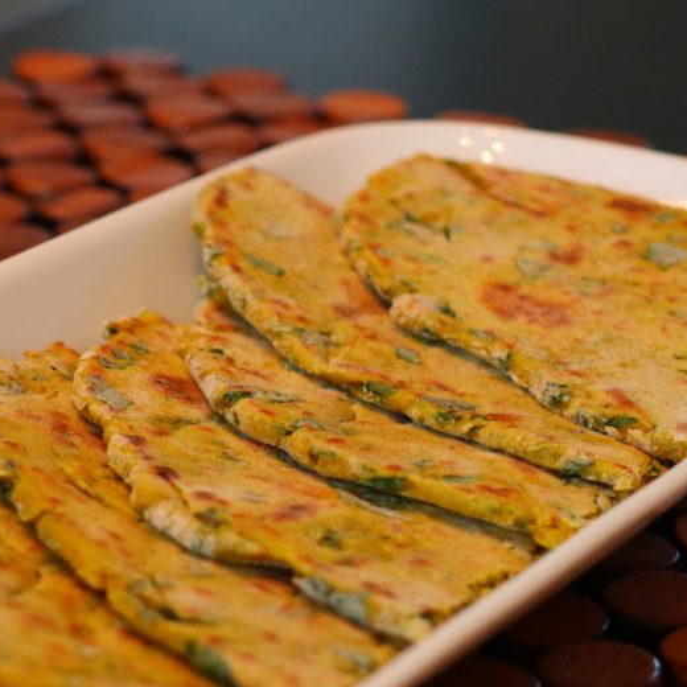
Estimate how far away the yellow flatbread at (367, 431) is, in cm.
68.6
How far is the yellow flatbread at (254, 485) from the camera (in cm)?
66.3
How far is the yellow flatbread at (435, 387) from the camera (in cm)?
72.8
